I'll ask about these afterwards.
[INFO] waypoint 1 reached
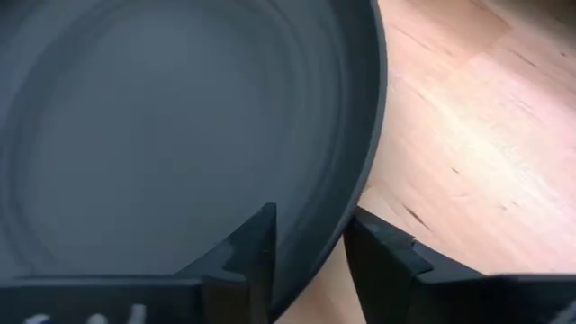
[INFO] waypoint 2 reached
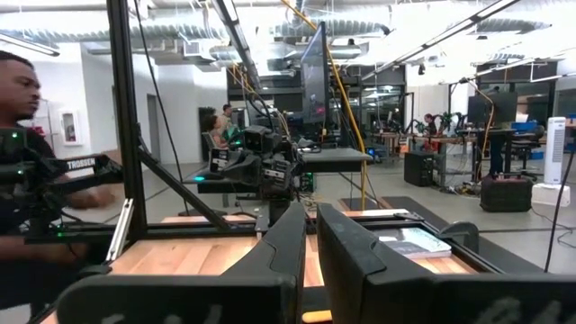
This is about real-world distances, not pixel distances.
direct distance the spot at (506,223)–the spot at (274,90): 3791 mm
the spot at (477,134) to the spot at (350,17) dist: 2472 mm
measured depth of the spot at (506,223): 3001 mm
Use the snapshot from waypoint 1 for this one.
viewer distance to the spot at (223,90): 152 mm
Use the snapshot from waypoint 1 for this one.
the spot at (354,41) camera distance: 127 mm
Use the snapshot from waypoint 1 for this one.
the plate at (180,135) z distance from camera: 151 mm
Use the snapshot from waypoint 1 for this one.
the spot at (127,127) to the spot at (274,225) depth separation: 68 mm
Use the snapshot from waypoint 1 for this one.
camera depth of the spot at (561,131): 113 mm
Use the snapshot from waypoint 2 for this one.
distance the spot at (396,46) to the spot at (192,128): 3994 mm
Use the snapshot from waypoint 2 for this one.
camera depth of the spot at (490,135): 4017 mm
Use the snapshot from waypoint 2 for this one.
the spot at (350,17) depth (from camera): 4219 mm
